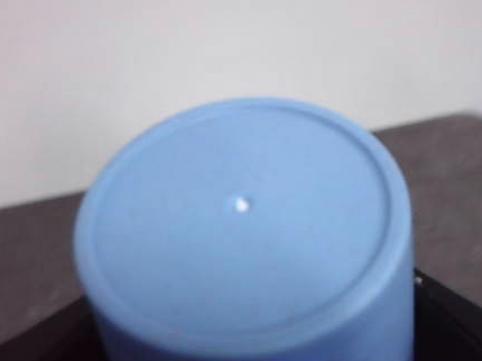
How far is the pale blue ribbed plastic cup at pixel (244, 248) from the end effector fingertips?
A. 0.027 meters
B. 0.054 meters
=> B.
